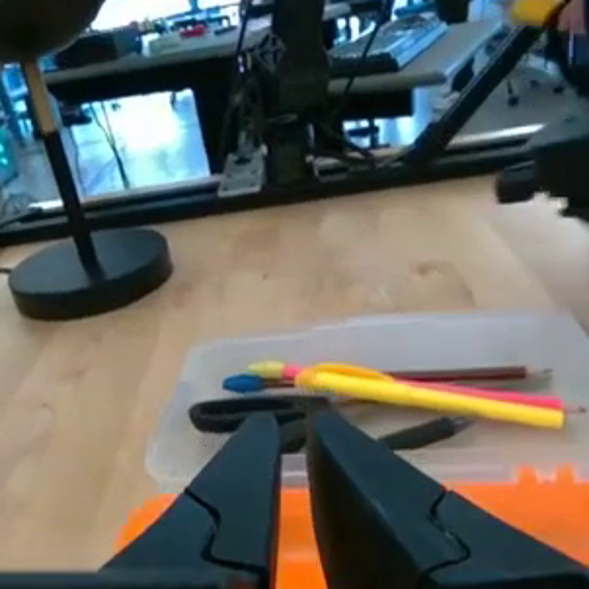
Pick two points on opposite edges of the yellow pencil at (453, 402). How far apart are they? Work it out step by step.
Real size ≈ 13.4 cm
Endpoints: (297, 377), (565, 421)
Size in the image = √((565 - 297)² + (421 - 377)²) = 272 px
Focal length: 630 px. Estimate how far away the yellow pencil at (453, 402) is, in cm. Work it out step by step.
Distance = focal length × real size / size in the image = 630 × 13.4 / 272 = 31.0 cm
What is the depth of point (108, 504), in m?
0.328
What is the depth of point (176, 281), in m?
0.572
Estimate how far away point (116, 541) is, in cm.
30.3
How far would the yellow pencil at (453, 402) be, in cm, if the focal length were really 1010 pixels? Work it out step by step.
Distance = focal length × real size / size in the image = 1010 × 13.4 / 272 = 49.8 cm
